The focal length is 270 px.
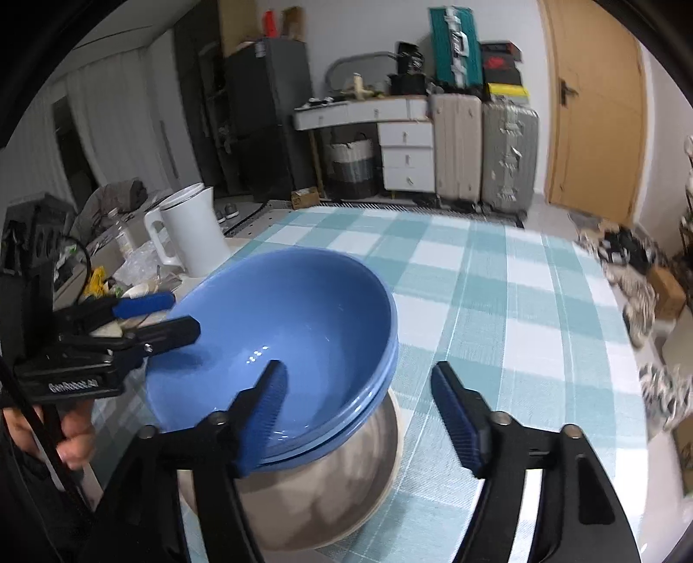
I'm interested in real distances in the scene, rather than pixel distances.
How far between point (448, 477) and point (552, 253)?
45.7 centimetres

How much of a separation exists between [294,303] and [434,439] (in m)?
0.186

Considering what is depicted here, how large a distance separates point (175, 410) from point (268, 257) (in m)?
0.157

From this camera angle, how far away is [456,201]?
70.31 inches

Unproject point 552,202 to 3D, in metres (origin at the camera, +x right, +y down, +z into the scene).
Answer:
(1.802, -0.898, 1.859)

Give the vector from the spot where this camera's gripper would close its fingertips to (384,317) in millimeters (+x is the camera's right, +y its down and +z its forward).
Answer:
(15, -25, 38)

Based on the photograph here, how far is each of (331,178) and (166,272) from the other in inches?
70.84

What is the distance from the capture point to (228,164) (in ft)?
8.013

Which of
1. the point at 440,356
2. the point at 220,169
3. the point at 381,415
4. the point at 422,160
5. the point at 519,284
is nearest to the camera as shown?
the point at 381,415

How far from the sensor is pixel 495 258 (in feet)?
1.388

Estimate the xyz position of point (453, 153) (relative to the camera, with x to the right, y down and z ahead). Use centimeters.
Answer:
(65.4, -100.3, 155.5)

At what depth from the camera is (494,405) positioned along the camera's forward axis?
23.2cm

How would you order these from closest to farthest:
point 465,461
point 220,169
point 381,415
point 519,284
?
point 465,461 < point 381,415 < point 519,284 < point 220,169

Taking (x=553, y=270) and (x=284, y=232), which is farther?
(x=284, y=232)

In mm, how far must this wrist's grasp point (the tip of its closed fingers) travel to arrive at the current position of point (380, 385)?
15

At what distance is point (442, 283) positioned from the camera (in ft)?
1.270

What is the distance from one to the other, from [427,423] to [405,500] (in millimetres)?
80

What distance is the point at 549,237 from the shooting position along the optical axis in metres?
0.465

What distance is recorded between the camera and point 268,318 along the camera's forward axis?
24.5 centimetres

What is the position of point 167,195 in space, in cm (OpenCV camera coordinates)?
(-144.1, -78.5, 150.4)

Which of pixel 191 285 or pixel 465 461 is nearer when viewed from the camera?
pixel 465 461

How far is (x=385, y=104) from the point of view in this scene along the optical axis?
1.480m

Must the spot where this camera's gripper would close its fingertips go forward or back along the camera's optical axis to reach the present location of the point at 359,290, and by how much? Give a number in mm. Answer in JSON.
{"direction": "forward", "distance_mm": 76}

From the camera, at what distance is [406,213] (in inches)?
23.39

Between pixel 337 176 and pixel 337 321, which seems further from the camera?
pixel 337 176

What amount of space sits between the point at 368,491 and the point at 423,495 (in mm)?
51

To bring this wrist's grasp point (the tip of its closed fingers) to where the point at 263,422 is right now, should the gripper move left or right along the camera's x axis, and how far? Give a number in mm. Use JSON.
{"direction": "left", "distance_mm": 35}
